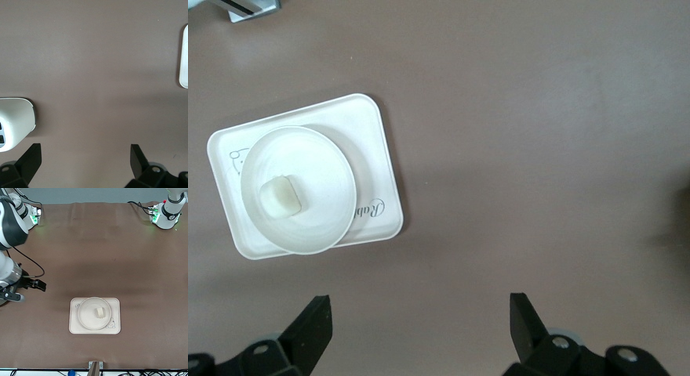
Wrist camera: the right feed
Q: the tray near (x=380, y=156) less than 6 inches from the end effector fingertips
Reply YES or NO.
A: NO
